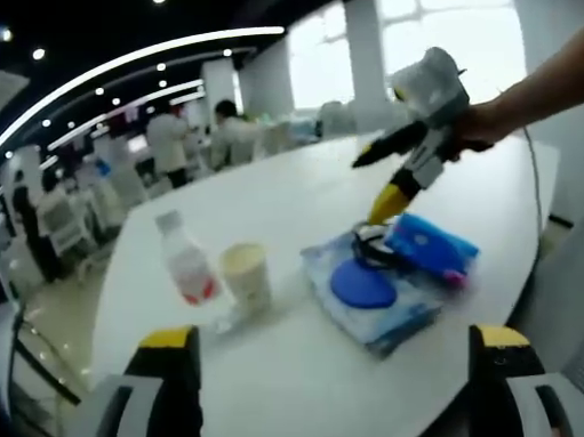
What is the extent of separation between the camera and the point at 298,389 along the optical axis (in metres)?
0.209

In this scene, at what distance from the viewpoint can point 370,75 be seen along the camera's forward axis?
8.708 feet

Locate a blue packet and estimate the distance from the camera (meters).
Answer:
[433, 245], 0.300 meters

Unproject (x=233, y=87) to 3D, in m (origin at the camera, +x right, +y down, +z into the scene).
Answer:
(-1.504, -3.128, 5.127)

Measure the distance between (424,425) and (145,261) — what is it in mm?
613

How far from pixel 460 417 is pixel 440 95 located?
32.1 centimetres

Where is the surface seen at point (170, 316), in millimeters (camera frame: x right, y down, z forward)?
(-205, 155, 340)

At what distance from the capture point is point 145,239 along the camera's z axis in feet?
2.061

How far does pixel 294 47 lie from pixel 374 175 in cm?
435.7

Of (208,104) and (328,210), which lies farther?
(208,104)

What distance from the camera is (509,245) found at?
12.17 inches

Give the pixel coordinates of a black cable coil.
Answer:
[373, 243]

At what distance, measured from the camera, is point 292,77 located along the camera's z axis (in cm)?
415.8

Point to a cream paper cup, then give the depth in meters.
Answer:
[246, 277], 0.291 meters

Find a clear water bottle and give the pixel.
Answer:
[184, 268]

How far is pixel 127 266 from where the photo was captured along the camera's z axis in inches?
20.01

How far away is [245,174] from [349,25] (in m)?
3.044

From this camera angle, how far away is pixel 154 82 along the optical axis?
446.3 cm

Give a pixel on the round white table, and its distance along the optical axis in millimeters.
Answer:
(298,405), 191 millimeters

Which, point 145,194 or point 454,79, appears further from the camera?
point 145,194

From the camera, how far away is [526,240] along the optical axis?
11.91 inches

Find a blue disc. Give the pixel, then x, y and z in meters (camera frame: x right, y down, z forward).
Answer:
[361, 291], at (0.091, 0.097, 0.303)

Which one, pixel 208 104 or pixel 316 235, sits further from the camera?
pixel 208 104
